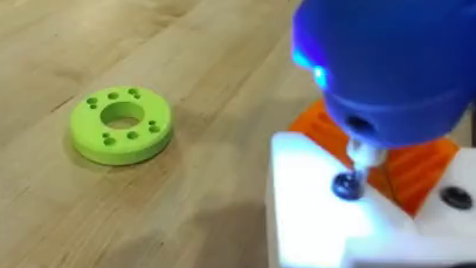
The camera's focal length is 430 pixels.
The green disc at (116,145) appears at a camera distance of 13.9 inches.
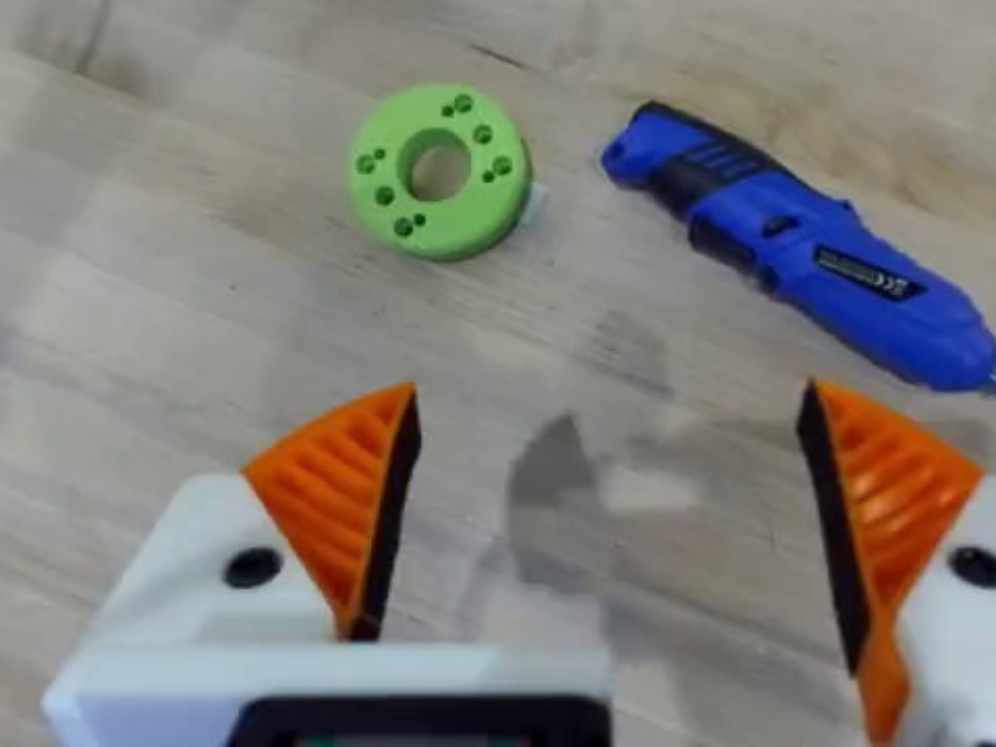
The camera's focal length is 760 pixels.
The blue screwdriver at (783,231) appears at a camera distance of 13.6 inches.
